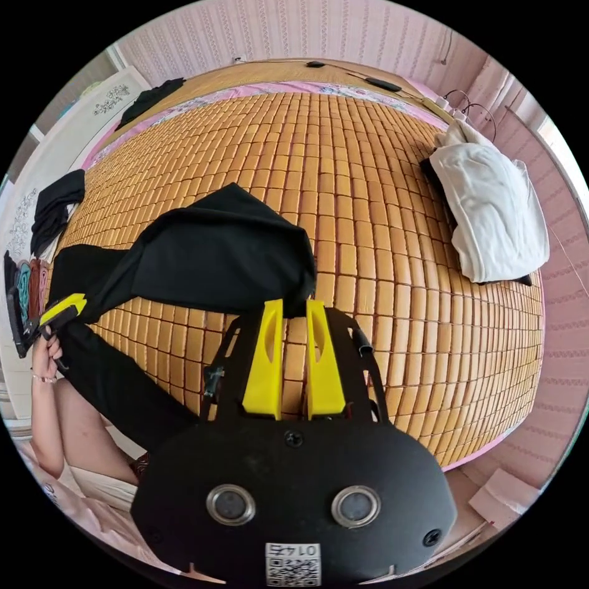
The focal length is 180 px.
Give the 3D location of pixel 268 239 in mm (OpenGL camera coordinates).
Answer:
(-28, 59, -183)

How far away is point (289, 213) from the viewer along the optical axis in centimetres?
19.0

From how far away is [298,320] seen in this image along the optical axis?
0.545 feet

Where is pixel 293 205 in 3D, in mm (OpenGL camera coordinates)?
(-2, 105, -192)

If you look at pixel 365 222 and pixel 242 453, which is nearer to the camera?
pixel 242 453

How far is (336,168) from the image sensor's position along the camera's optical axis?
20.2 centimetres

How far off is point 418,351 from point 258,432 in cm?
18.3

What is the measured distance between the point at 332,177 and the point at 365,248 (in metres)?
0.108

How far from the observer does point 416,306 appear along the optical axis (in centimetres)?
16.3

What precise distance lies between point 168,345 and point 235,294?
101 millimetres

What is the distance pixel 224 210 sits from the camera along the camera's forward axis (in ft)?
0.628

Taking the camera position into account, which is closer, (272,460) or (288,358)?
(272,460)

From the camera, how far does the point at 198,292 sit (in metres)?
0.174

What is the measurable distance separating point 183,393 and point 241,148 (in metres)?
0.353

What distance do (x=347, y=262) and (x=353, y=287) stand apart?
0.026 meters

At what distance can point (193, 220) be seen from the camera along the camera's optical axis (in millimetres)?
188

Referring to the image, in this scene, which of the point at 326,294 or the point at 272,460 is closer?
the point at 272,460

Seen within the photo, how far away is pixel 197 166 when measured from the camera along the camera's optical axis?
0.219m

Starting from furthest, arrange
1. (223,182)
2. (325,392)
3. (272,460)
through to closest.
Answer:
(223,182) > (325,392) > (272,460)

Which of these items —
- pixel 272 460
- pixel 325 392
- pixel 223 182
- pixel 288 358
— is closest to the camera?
pixel 272 460

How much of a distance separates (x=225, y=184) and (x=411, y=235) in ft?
0.820

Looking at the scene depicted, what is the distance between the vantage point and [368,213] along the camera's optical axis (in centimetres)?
18.8

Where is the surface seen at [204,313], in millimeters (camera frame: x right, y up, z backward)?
(-95, -20, -171)
